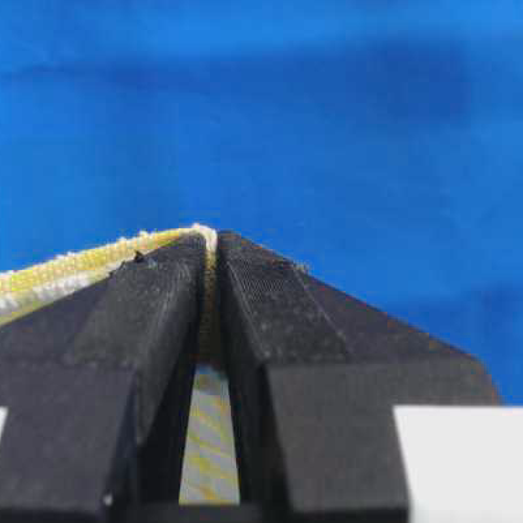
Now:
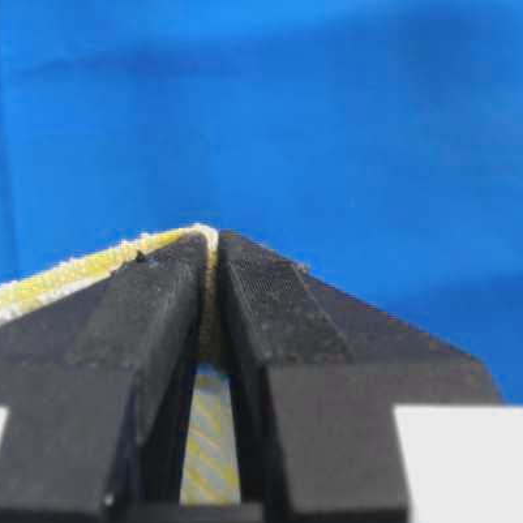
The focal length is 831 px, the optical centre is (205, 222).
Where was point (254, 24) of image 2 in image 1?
[228, 42]
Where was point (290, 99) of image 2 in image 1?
[255, 119]
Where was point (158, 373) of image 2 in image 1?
on the gripper
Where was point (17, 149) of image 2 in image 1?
[0, 149]
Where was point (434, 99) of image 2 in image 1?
[388, 128]
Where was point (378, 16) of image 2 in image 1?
[344, 43]
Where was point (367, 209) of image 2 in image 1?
[317, 228]
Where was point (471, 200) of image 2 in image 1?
[412, 225]
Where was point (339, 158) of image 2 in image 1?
[296, 178]
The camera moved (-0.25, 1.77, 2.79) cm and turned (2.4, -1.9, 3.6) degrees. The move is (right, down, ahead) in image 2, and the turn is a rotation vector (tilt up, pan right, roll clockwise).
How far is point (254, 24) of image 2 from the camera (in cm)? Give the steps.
Match in image 1: (228, 42)
Lens distortion: small
With the camera's turn undone = (228, 42) rotated by (-2.4, 1.9, -3.6) degrees = (245, 76)
Parallax in y = 76 - 24 = 52 px
Pixels from centre = 76 - 222 = -146 px
Depth = (focal length * move down - pixels from centre * move ahead) / parallax = (831 * 1.77 - (-146) * 2.79) / 52 = (1470.87 - (-407.34)) / 52 = 1878.21 / 52 = 36.1 cm
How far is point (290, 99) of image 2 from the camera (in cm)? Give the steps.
Match in image 1: (255, 119)
Lens distortion: small
With the camera's turn undone = (255, 119) rotated by (-2.4, 1.9, -3.6) degrees = (277, 150)
Parallax in y = 150 - 99 = 51 px
Pixels from centre = 150 - 222 = -72 px
Depth = (focal length * move down - pixels from centre * move ahead) / parallax = (831 * 1.77 - (-72) * 2.79) / 51 = (1470.87 - (-200.88)) / 51 = 1671.75 / 51 = 32.8 cm
